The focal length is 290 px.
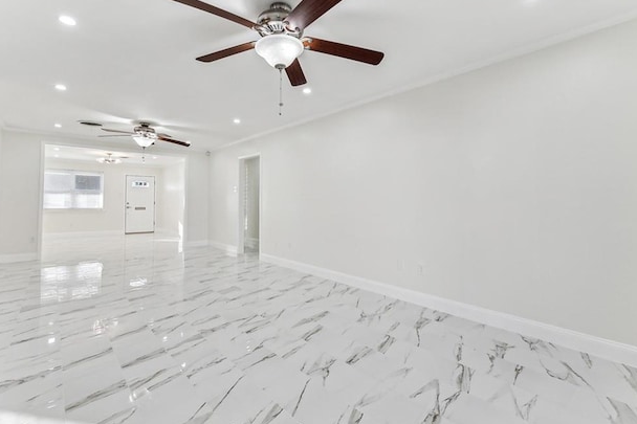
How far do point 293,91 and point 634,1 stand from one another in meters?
3.06

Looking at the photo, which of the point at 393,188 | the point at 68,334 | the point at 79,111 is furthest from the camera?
the point at 79,111

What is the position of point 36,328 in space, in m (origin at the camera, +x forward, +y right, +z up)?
(2.63, -2.66, -1.09)

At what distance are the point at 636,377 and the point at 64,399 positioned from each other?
3803 millimetres

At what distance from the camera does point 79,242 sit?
8.26 meters

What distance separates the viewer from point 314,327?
278 cm

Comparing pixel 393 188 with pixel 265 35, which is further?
pixel 393 188

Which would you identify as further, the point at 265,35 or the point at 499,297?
the point at 499,297

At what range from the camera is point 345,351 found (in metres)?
2.33

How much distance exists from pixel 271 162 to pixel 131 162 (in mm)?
7130

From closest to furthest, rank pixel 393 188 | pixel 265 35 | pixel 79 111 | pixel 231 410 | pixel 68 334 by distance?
pixel 231 410
pixel 265 35
pixel 68 334
pixel 393 188
pixel 79 111

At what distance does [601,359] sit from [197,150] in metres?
8.21

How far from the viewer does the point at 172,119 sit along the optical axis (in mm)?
4904

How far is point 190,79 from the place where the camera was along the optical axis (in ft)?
10.9

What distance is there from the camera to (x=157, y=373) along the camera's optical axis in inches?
78.3

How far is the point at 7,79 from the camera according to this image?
3.30 m

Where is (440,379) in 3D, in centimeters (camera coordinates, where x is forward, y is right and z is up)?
(197, 84, -115)

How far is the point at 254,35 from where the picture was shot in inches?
100

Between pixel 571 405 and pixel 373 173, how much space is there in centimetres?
288

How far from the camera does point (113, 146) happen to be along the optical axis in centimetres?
675

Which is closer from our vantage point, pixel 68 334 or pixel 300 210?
pixel 68 334

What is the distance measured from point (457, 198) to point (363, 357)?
1.96 meters

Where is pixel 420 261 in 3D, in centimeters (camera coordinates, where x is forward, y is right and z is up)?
(345, 122, -59)
